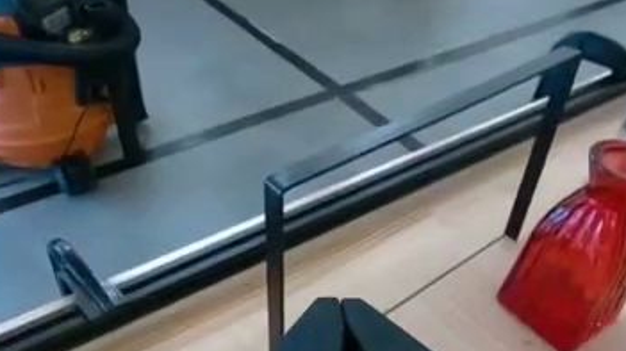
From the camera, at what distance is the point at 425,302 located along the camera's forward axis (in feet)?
1.14

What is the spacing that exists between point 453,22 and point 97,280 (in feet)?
9.48

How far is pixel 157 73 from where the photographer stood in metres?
2.45

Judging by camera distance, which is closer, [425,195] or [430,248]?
[430,248]

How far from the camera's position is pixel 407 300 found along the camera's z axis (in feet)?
1.15

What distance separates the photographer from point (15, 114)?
165.0cm

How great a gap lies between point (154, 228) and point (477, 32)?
77.12 inches

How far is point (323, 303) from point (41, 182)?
195.4cm

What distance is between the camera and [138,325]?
0.38 meters

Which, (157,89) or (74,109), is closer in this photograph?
(74,109)

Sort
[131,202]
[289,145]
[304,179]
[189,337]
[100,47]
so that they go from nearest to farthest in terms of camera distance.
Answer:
[304,179], [189,337], [100,47], [131,202], [289,145]

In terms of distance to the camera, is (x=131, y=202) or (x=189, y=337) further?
(x=131, y=202)

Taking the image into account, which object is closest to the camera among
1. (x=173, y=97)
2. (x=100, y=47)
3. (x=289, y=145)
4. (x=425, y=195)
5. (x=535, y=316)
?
(x=535, y=316)

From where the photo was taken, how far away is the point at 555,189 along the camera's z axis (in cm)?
51.6

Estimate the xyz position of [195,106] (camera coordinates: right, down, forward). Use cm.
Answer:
(-45.9, -26.6, 226.1)

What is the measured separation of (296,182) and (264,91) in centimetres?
218.1

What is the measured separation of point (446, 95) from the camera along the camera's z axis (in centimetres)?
241.8

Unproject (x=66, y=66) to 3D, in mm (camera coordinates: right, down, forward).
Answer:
(-675, -296, 1584)

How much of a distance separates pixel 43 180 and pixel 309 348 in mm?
1979

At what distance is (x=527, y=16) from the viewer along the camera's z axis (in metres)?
3.10

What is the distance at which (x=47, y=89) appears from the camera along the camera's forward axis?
163.1cm

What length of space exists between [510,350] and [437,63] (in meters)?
2.43

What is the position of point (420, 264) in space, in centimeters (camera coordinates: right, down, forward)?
(8.0, 6.8, 43.5)
